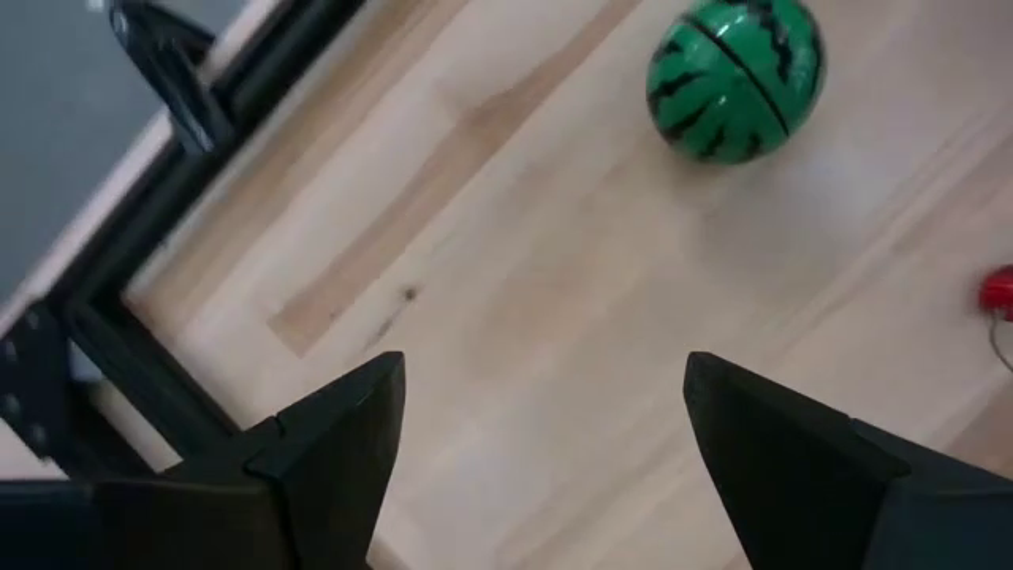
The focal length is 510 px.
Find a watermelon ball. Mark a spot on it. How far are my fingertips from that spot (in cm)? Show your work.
Where the fingertips would meet: at (557, 379), depth ≈ 11.0 cm
Watermelon ball: at (736, 62), depth ≈ 16.7 cm
Forward = object depth - fingertip depth = 16.7 - 11.0 = 5.7 cm
Right of the fingertips ≈ 6.4 cm
Down from the fingertips ≈ -9.4 cm
Straight-line distance = √(forward² + right² + down²) = √(5.7² + 6.4² + (-9.4)²) = 12.7 cm
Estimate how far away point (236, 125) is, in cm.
24.5
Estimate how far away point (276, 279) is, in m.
0.26
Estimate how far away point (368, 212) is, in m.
0.25
